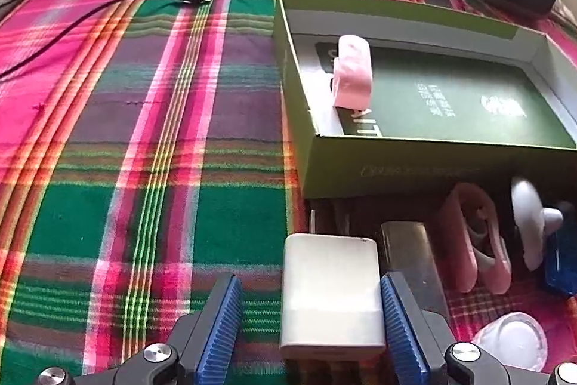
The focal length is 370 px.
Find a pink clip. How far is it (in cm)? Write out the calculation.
Pixel: (353, 65)
Edges: (333, 72), (372, 72)
Size in pixels = 372 - 333 = 39 px
Physical size: about 2.0 cm
Distance from the camera = focal length * physical size / size in pixels = 370 * 2.0 / 39 = 19.0 cm
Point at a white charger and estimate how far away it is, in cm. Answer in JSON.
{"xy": [333, 318], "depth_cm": 10.6}
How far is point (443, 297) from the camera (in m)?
0.127
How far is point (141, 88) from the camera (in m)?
0.188
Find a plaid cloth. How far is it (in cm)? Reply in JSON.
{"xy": [58, 210], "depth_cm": 13.4}
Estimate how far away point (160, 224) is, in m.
0.138
